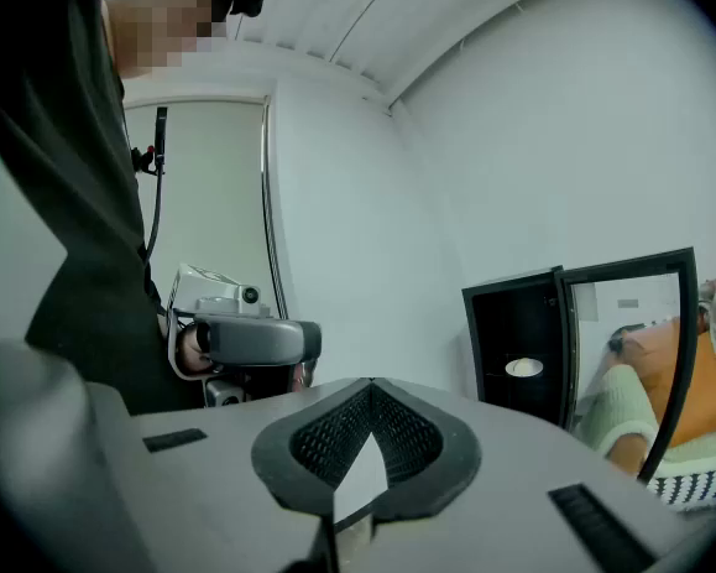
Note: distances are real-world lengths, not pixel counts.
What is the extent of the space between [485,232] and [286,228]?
1.149 m

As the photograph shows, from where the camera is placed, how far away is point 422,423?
0.062 metres

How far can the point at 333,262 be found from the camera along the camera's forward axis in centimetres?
82.3

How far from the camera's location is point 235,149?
2.859ft

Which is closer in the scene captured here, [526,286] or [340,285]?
[526,286]

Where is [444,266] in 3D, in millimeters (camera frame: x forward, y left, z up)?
(1205, -595, 138)

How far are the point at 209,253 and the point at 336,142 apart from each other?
96.3cm

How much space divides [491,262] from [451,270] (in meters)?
0.284

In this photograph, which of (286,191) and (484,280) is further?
(484,280)

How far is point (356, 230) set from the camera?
3.036 feet

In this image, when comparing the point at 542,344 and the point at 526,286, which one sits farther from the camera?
the point at 542,344

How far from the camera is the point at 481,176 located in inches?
38.35

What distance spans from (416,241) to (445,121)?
104.7 cm

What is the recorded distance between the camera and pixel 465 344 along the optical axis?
1.135m

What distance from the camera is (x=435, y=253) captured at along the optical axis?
1189mm

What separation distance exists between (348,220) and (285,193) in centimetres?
32.6

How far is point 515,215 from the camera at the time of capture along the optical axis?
2.797ft

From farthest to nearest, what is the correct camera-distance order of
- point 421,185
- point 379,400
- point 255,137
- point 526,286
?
point 421,185
point 255,137
point 526,286
point 379,400

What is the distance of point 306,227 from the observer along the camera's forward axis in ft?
2.611

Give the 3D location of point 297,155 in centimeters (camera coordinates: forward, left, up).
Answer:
(85.1, 32.6, 68.6)

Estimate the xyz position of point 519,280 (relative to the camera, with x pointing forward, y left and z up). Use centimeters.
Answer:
(51.0, -55.2, 2.3)

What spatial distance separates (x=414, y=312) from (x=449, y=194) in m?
0.902

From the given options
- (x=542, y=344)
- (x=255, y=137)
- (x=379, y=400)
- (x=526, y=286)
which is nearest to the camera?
(x=379, y=400)
